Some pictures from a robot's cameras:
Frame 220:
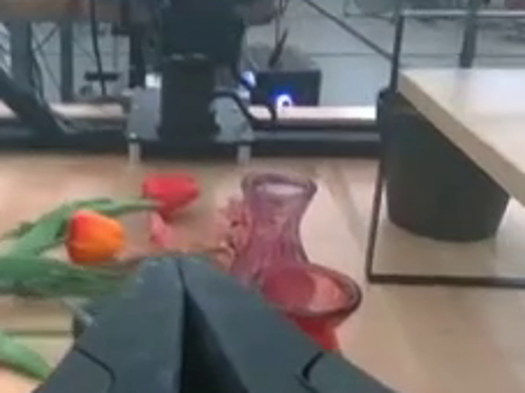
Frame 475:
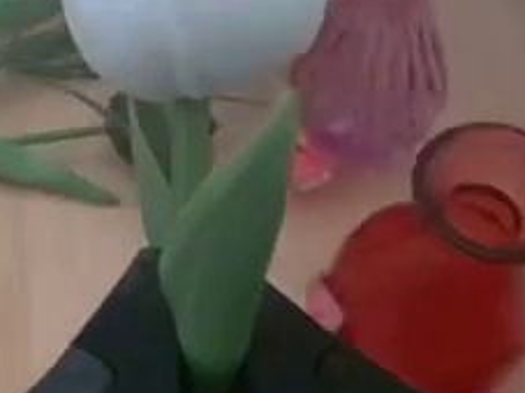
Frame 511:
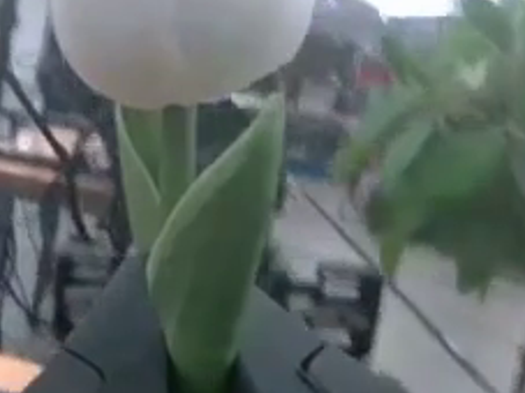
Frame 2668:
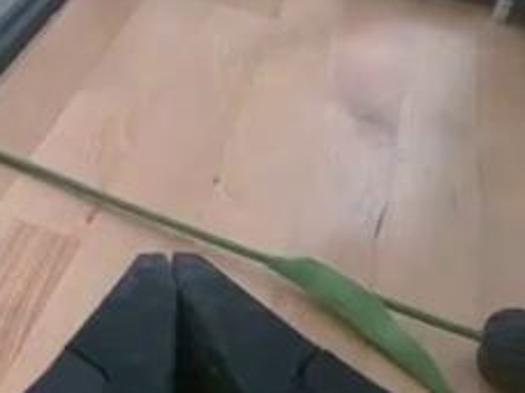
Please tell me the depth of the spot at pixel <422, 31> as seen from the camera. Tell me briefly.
Its depth is about 56.6 centimeters.

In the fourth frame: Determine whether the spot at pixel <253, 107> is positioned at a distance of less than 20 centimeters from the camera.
Nope.

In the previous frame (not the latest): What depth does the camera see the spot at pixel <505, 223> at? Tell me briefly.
The spot at pixel <505, 223> sits about 36.7 centimeters away.

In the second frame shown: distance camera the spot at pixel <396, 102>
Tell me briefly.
It's about 29.5 centimeters away.

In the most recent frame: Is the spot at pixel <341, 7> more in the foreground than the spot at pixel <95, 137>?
Nope.

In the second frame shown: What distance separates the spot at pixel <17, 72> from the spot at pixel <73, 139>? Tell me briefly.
I get 5.2 centimeters.

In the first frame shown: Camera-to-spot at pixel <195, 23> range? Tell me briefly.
70.9 centimeters.

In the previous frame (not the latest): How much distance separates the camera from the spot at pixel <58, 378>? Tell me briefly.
Around 6.7 centimeters.

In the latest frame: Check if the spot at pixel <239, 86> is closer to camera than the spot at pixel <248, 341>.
Nope.

